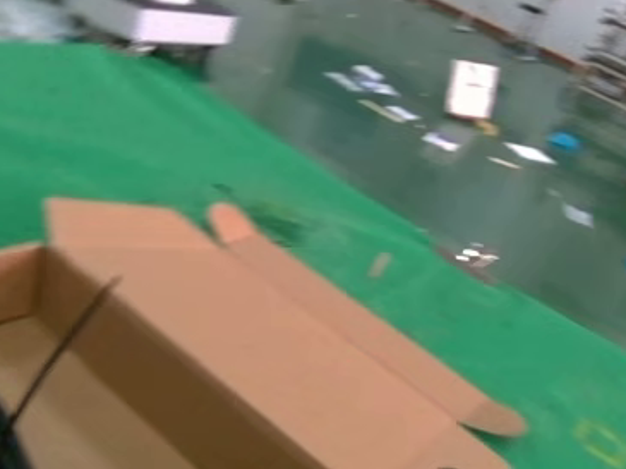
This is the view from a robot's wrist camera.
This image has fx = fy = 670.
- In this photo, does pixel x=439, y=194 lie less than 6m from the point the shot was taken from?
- yes
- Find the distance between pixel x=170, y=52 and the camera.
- 3.23m
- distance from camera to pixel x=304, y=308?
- 0.52m
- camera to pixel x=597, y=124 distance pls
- 4.95m
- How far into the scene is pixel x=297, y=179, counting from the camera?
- 0.73m
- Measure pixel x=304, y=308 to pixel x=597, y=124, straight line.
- 5.01m
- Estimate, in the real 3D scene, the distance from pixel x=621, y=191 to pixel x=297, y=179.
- 3.67m
